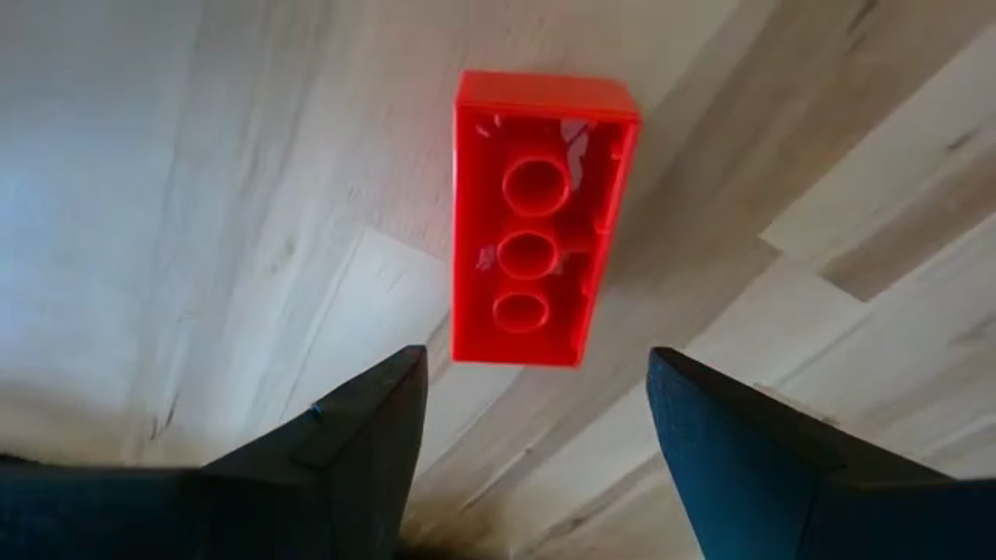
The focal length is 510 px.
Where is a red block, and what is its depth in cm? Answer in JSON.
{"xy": [545, 129], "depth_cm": 9.3}
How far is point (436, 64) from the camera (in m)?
0.104
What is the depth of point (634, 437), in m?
0.186
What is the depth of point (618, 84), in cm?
10.3
